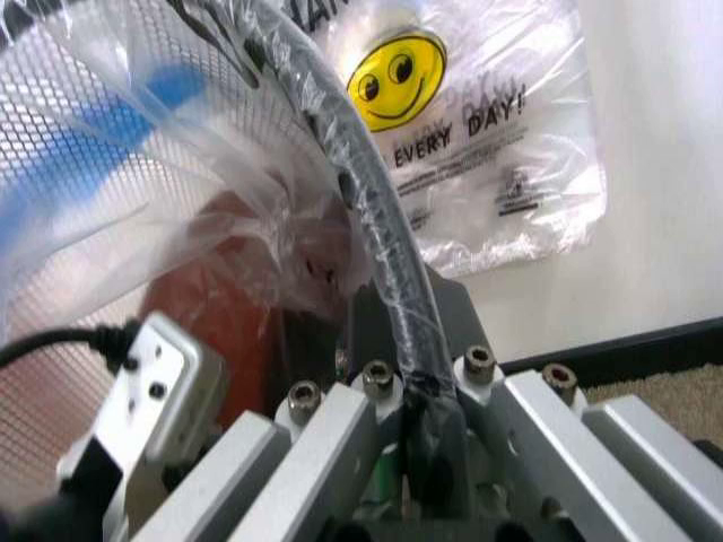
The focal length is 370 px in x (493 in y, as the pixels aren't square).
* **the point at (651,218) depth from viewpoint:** 38 centimetres
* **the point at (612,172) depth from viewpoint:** 37 centimetres
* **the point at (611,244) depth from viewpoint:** 40 centimetres
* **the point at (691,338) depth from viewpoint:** 42 centimetres
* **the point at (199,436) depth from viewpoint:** 18 centimetres
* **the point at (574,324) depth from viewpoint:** 45 centimetres
